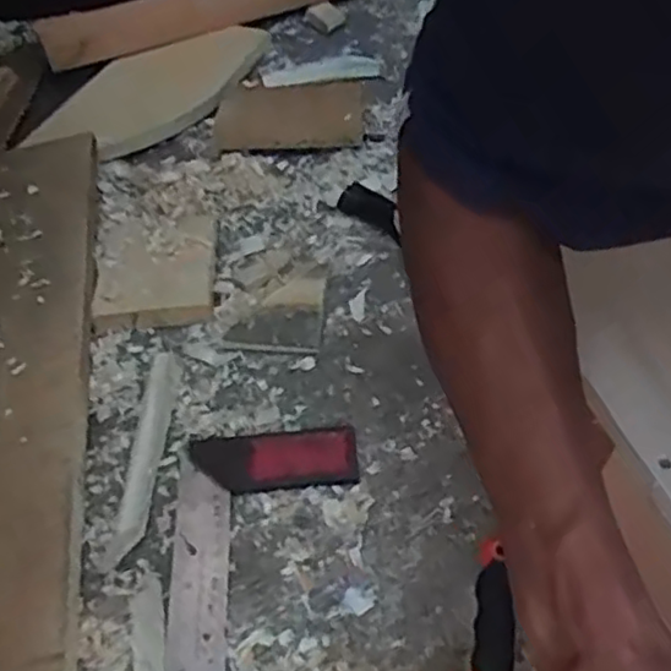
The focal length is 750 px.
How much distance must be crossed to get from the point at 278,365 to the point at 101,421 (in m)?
0.142

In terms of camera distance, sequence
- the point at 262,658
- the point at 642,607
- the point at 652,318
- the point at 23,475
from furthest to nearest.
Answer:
1. the point at 23,475
2. the point at 262,658
3. the point at 652,318
4. the point at 642,607

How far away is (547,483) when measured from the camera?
30.1cm

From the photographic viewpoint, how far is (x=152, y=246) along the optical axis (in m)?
0.668

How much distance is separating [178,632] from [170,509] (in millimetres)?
88

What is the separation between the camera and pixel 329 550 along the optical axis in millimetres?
516

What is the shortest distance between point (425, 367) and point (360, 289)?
0.099 m

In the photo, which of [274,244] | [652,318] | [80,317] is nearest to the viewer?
[652,318]

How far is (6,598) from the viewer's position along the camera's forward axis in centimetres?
49.0

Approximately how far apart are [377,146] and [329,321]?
23.3 centimetres

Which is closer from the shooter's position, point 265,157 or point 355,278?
point 355,278

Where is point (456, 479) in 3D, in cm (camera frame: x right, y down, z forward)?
(8.6, 10.2, 53.8)

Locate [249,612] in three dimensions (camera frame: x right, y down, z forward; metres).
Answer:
(-0.055, 0.177, 0.494)

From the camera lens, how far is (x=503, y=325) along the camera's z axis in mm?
314

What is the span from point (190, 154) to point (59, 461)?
37.3 cm

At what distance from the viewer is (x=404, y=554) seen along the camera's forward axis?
1.672 feet

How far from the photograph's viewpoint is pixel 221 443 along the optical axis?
56.2cm

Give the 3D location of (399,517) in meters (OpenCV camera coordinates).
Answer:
(0.045, 0.126, 0.526)

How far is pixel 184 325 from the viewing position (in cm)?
63.7

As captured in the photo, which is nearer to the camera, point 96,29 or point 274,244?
point 274,244

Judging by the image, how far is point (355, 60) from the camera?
2.851 feet

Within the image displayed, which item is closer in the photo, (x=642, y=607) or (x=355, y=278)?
(x=642, y=607)

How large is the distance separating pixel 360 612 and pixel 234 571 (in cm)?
8.8
